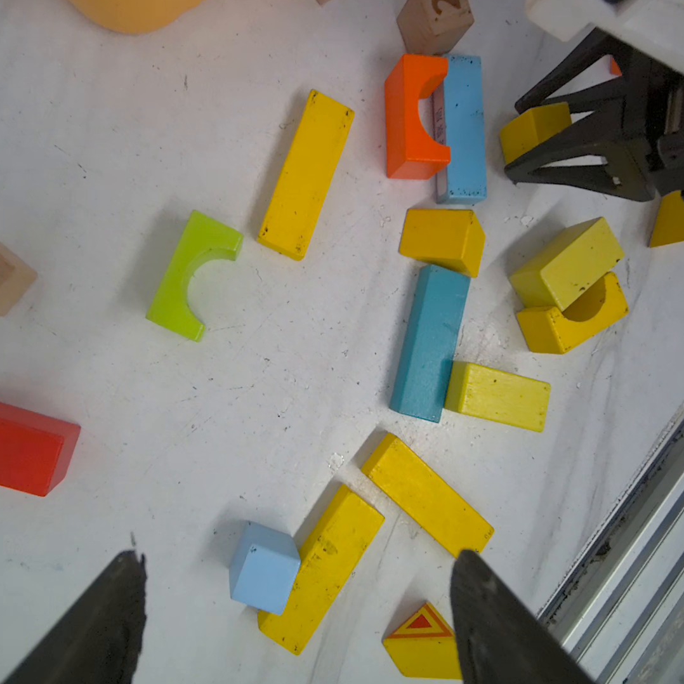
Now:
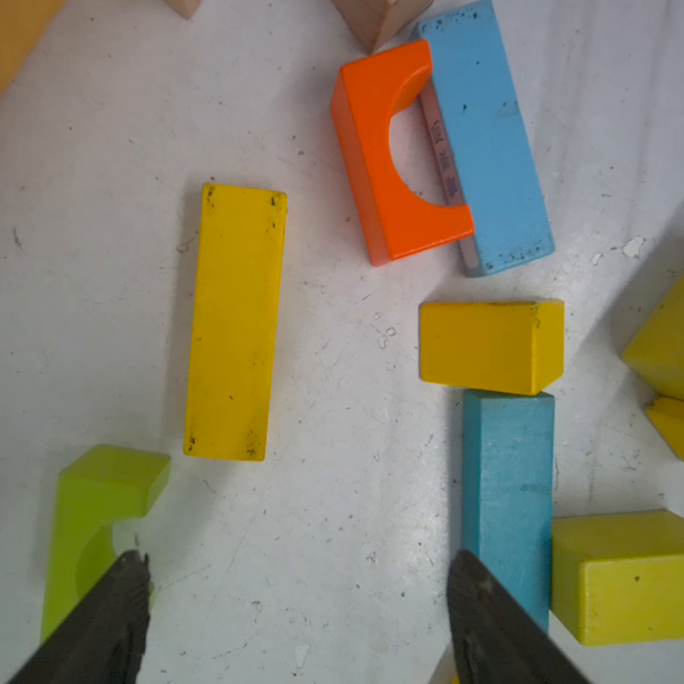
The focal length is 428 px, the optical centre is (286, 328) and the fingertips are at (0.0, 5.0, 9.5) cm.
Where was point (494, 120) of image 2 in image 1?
[469, 117]
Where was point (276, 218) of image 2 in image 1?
[346, 123]
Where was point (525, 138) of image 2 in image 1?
[483, 133]
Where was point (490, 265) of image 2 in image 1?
[452, 192]
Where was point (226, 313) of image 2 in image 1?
[305, 163]
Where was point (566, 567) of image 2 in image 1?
[458, 368]
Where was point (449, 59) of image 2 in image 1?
[454, 78]
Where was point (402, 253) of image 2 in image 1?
[412, 161]
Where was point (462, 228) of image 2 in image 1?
[445, 157]
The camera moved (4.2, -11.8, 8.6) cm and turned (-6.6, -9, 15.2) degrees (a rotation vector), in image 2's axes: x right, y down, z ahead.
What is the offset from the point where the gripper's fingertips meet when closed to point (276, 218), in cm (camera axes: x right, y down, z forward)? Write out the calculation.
Match in image 1: (346, 123)
Lens distortion: small, but non-square pixels can throw off triangulation
Estimated depth ≈ 14.7 cm
Right of the camera ≈ -0.3 cm
Down from the camera ≈ -3.5 cm
From the fingertips = (right, down, depth) − fingertips = (-0.3, -3.5, 14.7) − (0.0, 5.0, 9.5) = (-0.3, -8.5, 5.2) cm
Would closing now pinch that exact spot? no
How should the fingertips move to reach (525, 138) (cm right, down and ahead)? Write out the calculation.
Match in image 1: (483, 133)
Lens distortion: small
Without the rotation = (483, 133) rotated by (6.6, 9, -15.2) degrees = (512, -13)
Disparity in y = -13 − 138 = -151 px
Pixels from centre = -13 − 328 = -341 px
Depth = (focal length × move down − pixels from centre × move ahead) ÷ disparity = (428 × (-11.8) − (-341) × 8.6) ÷ (-151) = (-5050.4 − (-2932.6)) ÷ (-151) = -2117.8 ÷ (-151) = 14.0 cm
Right of the camera ≈ 7.8 cm
Down from the camera ≈ -5.8 cm
From the fingertips = (right, down, depth) − fingertips = (7.8, -5.8, 14.0) − (0.0, 5.0, 9.5) = (7.8, -10.8, 4.5) cm
Would closing now pinch that exact spot? no
